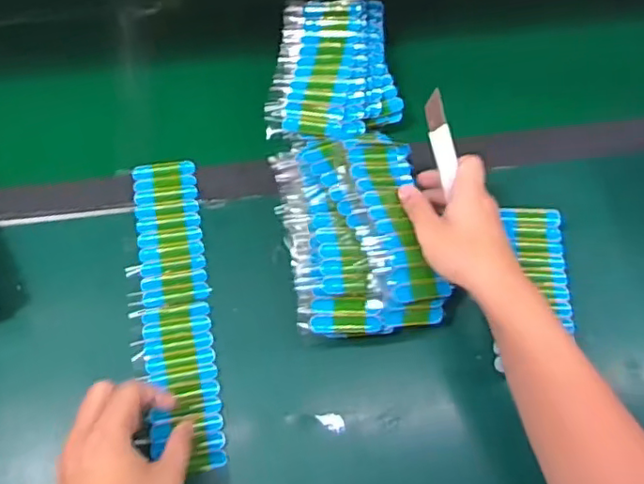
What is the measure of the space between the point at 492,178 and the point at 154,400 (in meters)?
0.414

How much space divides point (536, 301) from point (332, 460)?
222 millimetres

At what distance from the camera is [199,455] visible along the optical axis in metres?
0.512

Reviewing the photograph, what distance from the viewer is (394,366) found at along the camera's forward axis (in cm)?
55.5

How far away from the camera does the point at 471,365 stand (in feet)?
1.846

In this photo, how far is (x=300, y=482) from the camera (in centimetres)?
51.7

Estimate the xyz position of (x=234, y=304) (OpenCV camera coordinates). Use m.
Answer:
(-0.084, 0.060, 0.572)

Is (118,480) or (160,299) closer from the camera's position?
(118,480)

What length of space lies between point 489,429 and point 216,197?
346mm

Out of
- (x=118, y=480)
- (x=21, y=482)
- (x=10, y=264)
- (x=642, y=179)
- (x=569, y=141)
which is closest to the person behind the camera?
(x=118, y=480)

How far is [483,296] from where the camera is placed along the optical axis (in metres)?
0.481

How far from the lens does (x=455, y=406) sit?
0.550 metres

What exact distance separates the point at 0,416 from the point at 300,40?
1.564ft

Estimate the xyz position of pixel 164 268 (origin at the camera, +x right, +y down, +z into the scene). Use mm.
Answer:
(-154, 26, 582)

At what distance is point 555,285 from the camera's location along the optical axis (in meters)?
0.566

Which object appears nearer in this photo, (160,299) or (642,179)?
(160,299)

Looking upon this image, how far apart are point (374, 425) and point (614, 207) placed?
1.145 ft

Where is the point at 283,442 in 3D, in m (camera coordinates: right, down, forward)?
(-0.034, 0.176, 0.526)

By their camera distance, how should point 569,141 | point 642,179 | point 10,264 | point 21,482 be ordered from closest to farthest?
1. point 21,482
2. point 10,264
3. point 642,179
4. point 569,141

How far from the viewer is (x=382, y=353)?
1.834 feet

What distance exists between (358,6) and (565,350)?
418mm

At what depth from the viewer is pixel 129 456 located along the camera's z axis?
425 millimetres
